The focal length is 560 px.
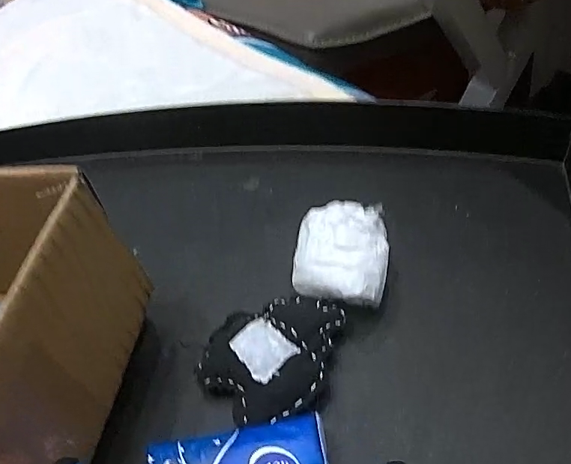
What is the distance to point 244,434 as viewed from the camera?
208 mm

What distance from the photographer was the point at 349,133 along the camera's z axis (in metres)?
0.33

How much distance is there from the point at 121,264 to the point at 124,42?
0.34 m

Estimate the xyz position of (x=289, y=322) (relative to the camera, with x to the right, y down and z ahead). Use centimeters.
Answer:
(0.2, 4.0, 24.5)

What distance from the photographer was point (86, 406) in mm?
203

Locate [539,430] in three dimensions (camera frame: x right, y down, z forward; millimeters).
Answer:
(110, 79, 209)

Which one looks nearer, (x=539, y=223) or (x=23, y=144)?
(x=539, y=223)

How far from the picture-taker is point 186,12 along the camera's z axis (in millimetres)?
507

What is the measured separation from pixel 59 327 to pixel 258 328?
3.41 inches

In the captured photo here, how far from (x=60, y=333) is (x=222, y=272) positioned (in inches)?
4.34

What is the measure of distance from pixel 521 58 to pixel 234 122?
0.47 m

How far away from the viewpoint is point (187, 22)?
0.49 m

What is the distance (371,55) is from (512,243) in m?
0.31

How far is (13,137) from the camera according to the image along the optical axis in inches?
14.70

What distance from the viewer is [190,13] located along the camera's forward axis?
0.51 m

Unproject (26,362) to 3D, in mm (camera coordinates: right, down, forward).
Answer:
(-89, 43, 173)

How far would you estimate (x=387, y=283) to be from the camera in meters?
0.27

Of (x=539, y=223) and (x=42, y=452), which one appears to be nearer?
(x=42, y=452)

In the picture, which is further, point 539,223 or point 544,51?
point 544,51

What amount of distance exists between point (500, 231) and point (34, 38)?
1.733 feet

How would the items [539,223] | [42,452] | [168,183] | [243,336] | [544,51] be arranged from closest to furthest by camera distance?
[42,452]
[243,336]
[539,223]
[168,183]
[544,51]

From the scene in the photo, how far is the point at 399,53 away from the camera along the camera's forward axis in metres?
0.55

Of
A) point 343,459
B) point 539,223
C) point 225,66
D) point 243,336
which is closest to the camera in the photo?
point 343,459
